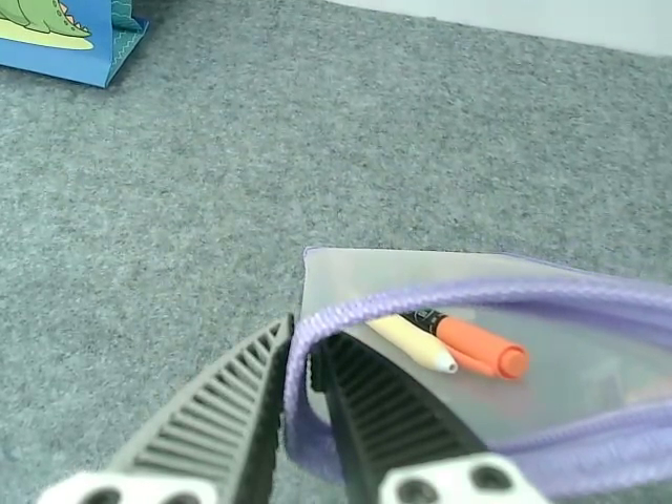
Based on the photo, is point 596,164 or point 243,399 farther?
point 596,164

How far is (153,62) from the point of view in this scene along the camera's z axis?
37.7cm

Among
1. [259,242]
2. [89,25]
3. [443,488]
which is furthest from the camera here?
[89,25]

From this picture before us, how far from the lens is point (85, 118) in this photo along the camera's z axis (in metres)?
0.347

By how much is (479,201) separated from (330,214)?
0.107 metres

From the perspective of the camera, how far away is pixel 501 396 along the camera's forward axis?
26.5 cm

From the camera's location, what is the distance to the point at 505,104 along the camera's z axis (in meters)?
0.382

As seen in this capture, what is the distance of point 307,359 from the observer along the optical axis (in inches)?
4.67

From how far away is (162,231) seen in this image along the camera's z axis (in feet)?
1.016

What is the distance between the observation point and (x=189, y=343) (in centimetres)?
27.7

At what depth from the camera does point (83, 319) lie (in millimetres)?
280

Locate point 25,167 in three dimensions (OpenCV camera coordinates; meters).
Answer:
(-0.211, -0.059, 0.325)

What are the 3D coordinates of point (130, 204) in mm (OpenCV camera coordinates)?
(-136, -33, 318)

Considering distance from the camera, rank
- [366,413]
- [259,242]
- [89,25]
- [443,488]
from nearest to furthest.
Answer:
[443,488], [366,413], [259,242], [89,25]

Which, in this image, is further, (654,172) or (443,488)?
(654,172)

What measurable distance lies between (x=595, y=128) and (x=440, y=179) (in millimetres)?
141

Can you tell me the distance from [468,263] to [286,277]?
0.120 m

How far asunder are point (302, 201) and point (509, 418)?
0.186m

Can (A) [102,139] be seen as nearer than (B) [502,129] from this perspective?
Yes

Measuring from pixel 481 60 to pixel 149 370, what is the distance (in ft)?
1.152

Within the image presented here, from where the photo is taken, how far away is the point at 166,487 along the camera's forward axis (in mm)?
73

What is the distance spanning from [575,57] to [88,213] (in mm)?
410

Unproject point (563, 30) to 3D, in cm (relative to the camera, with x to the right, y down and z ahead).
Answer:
(20.5, -19.9, 42.5)
